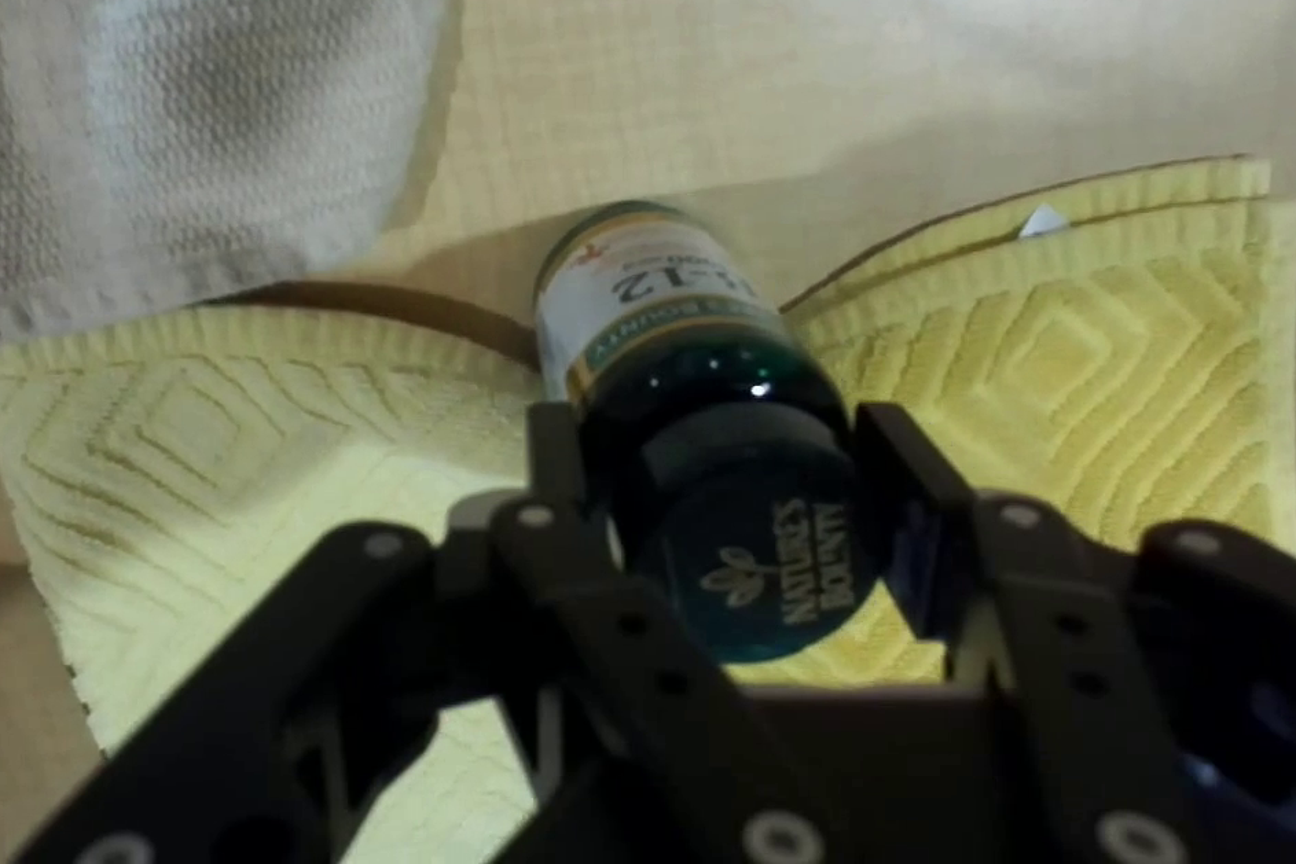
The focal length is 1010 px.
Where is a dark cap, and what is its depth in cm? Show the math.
Location: (744, 546)
Opposite edges: (719, 404), (767, 659)
Span in the image = √((767 − 719)² + (659 − 404)²) = 259 px
Physical span ≈ 4.1 cm
Depth = focal length × physical span ÷ span in the image = 1010 × 4.1 ÷ 259 = 16.0 cm
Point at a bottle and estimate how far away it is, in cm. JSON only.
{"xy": [713, 426], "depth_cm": 15.3}
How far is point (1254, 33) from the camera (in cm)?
22.9
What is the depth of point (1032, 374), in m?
0.25
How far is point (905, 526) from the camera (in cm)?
14.8
